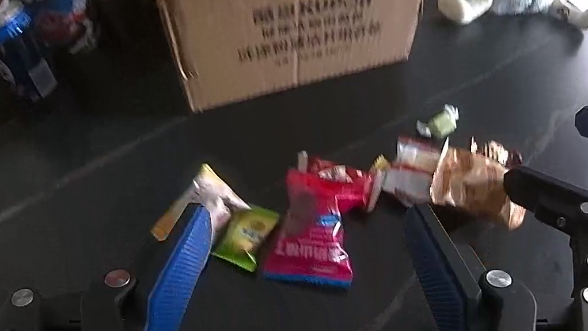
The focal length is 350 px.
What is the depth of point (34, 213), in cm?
23.3
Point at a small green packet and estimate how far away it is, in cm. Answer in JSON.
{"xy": [249, 226], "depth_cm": 22.9}
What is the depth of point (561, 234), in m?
0.23
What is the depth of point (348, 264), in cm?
21.1
